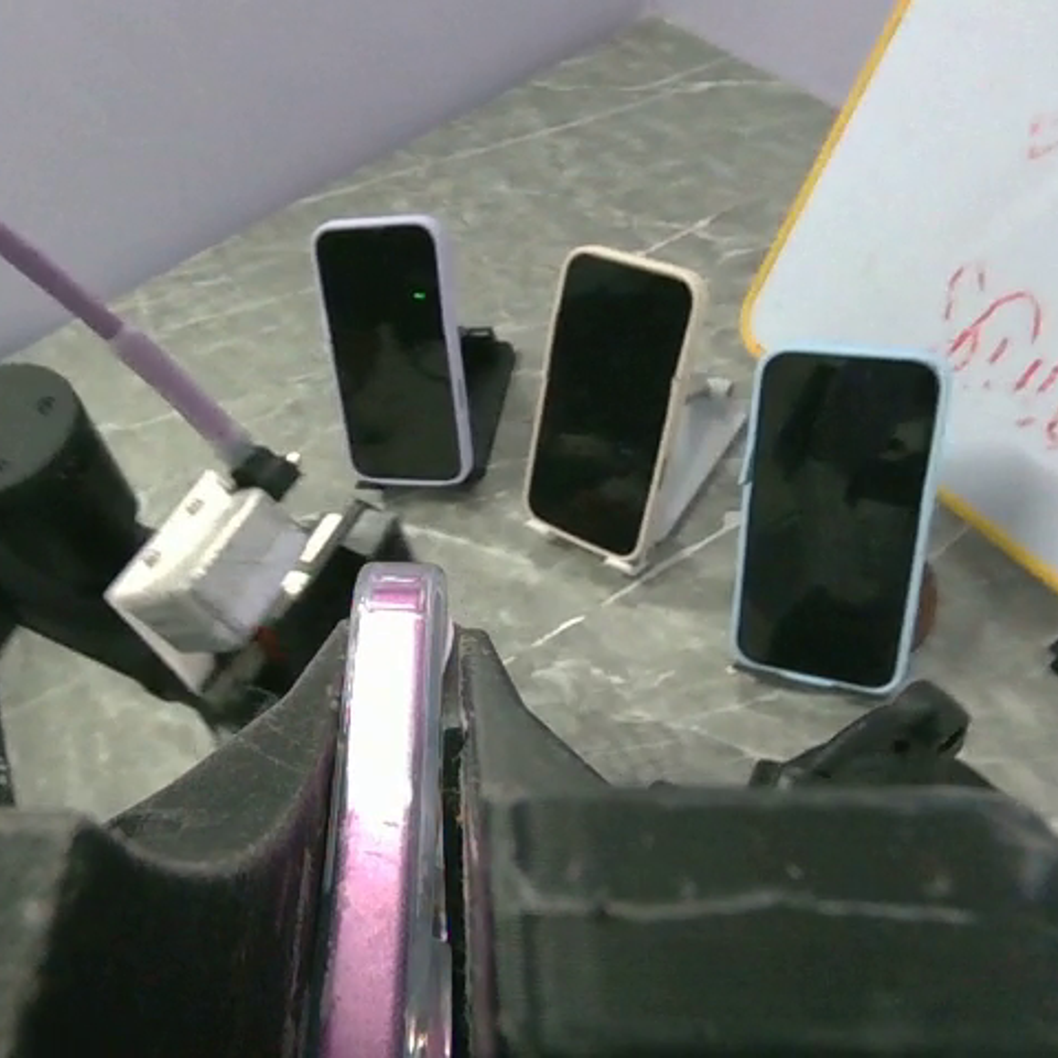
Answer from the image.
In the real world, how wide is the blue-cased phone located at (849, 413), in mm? 74 mm
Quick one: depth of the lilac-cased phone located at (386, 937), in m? 0.084 m
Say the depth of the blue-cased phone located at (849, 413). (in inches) 15.3 in
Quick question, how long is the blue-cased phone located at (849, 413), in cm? 15.0 cm
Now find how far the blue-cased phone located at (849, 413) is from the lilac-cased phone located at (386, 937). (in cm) 35.7 cm
